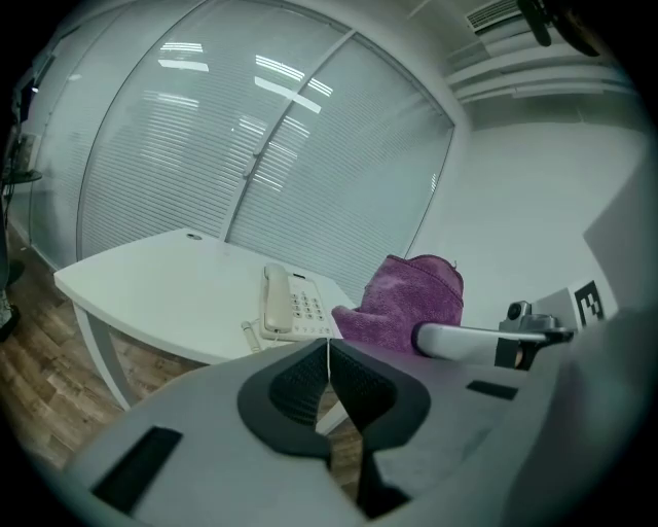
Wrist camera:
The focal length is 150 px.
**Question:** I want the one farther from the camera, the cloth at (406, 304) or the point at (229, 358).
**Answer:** the point at (229, 358)

